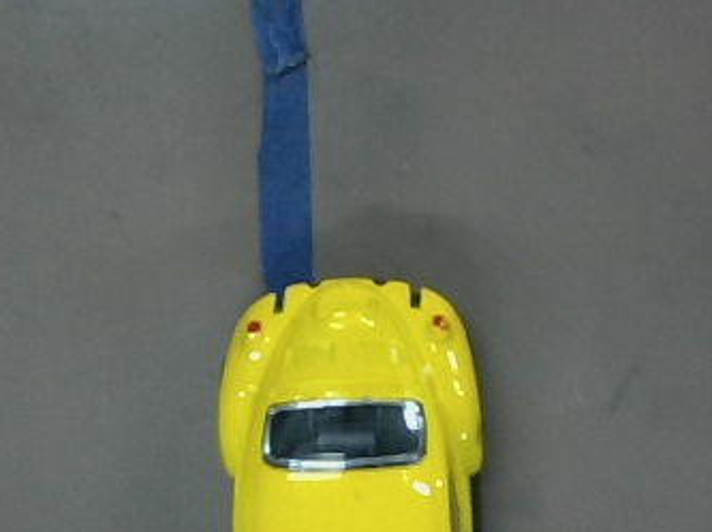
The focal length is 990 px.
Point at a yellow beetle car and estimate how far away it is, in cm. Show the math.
Location: (349, 400)
Endpoints: (234, 519), (472, 510)
Size in pixels = √((472 − 234)² + (519 − 510)²) = 238 px
Real size ≈ 4.0 cm
Depth = focal length × real size / size in pixels = 990 × 4.0 / 238 = 16.6 cm
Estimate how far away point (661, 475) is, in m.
0.191
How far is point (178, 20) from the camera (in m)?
0.186
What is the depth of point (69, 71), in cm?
18.9
